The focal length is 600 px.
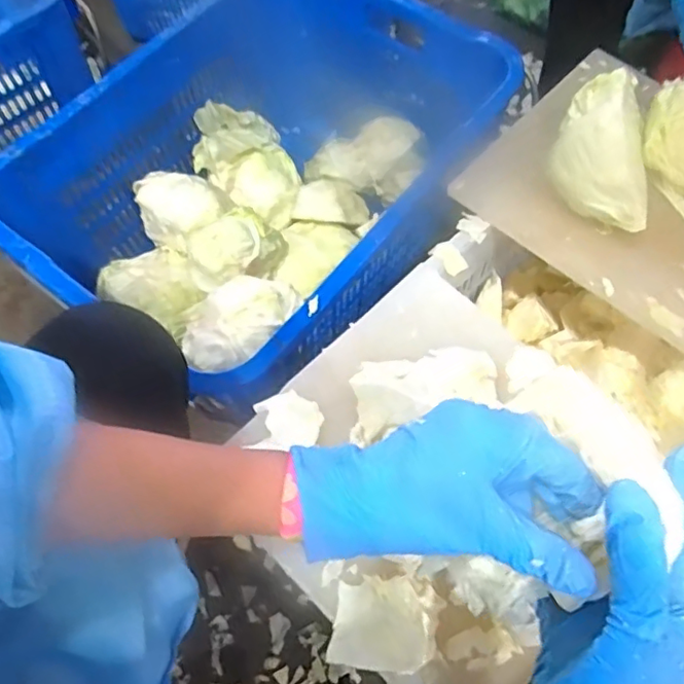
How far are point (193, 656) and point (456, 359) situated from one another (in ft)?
1.696

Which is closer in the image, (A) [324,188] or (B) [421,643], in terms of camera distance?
(B) [421,643]

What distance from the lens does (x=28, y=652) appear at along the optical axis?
1.162 feet

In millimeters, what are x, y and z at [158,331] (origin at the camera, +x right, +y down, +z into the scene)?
(-140, -8, 458)

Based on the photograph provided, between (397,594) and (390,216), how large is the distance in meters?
0.393

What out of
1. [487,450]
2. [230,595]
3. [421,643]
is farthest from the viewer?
[230,595]

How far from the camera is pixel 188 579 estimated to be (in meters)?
0.485

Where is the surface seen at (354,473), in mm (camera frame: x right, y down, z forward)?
(6, 68, 310)

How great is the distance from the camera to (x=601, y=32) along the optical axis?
2.709 ft

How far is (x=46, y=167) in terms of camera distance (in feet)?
2.516

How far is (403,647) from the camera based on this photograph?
17.23 inches

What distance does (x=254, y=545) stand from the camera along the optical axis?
80.2cm

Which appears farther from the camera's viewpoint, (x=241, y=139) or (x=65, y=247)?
(x=241, y=139)

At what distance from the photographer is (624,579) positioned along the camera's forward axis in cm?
27.3

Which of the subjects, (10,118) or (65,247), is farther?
(10,118)

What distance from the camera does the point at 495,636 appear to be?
1.508 ft

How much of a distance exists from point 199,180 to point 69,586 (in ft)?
2.084

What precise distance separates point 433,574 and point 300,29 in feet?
2.791

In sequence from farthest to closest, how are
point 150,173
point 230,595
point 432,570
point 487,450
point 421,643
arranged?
point 150,173 > point 230,595 > point 432,570 > point 421,643 > point 487,450

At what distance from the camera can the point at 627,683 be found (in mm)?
257

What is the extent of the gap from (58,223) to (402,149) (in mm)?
521

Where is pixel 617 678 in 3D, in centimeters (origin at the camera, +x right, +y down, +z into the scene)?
(11.9, 14.5, 26.1)
